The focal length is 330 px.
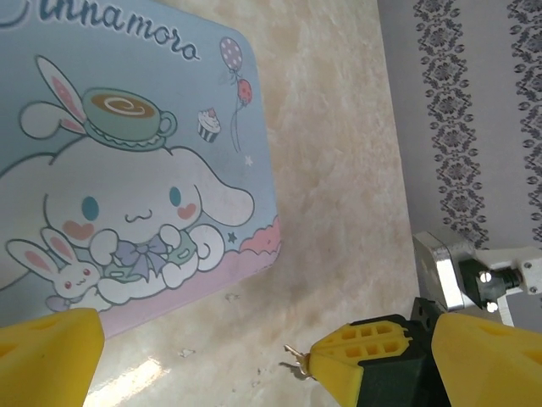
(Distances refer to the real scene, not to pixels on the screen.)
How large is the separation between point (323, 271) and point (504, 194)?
15.97 inches

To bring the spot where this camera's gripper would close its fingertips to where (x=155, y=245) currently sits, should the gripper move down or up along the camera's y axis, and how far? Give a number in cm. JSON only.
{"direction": "up", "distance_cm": 1.9}

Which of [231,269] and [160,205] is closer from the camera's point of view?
[160,205]

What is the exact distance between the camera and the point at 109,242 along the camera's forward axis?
0.118 metres

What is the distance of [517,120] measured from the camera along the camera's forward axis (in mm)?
532

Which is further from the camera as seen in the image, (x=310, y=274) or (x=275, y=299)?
(x=310, y=274)

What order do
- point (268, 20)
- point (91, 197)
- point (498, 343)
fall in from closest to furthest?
point (498, 343), point (91, 197), point (268, 20)

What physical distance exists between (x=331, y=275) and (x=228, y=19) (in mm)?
275

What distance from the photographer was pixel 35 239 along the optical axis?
0.330ft

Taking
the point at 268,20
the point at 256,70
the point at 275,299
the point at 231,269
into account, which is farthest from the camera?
the point at 268,20

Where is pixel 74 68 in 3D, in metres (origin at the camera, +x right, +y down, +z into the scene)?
(-0.065, -0.047, 0.113)

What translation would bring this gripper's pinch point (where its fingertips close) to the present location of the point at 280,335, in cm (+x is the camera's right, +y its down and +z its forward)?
(1.3, 8.2, 20.5)

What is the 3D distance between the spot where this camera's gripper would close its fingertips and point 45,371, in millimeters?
53

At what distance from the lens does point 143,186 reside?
0.129 metres

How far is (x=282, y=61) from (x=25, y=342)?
1.067 ft

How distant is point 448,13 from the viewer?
1.860ft

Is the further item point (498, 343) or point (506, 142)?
point (506, 142)

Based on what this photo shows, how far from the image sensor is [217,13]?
27.1 cm

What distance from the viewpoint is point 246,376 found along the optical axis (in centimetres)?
26.3

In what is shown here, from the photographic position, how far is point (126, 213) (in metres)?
0.123

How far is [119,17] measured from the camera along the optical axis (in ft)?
0.414

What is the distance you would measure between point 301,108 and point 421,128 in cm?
37.5

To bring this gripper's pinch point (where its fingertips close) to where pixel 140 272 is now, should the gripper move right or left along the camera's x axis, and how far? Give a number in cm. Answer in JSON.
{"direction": "left", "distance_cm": 4.8}

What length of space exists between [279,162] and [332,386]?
192mm

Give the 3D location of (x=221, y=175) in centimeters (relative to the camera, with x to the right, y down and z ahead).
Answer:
(-2.1, -1.5, 16.1)

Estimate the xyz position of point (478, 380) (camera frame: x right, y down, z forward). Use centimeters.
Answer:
(4.9, 4.0, 7.6)

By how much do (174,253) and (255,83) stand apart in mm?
104
